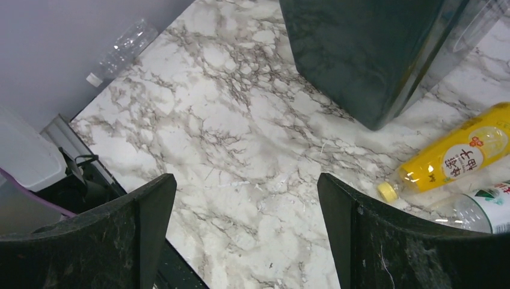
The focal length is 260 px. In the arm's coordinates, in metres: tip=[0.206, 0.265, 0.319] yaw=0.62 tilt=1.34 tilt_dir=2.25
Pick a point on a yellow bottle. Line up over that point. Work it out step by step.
Yellow bottle: pixel (473, 147)
Where the gripper would land: (297, 238)
Gap right in the picture ~ 0.254 m
Gap up in the picture ~ 0.100 m
Picture right, in the arm's axes = (cos(yaw), sin(yaw)) = (cos(0.62), sin(0.62)) = (0.814, 0.581)
Picture up, in the arm's axes = (-sin(yaw), cos(yaw)) = (-0.581, 0.814)
Move = gap right * picture right + gap up * picture up = 0.254 * (0.814, 0.581) + 0.100 * (-0.581, 0.814) = (0.149, 0.229) m
Goal = tip + move = (0.206, 0.265) + (0.149, 0.229) = (0.355, 0.494) m
Length of the move = sqrt(0.149**2 + 0.229**2) = 0.273 m
Lined up before the move (within 0.02 m)? 0.273 >= 0.02, so no
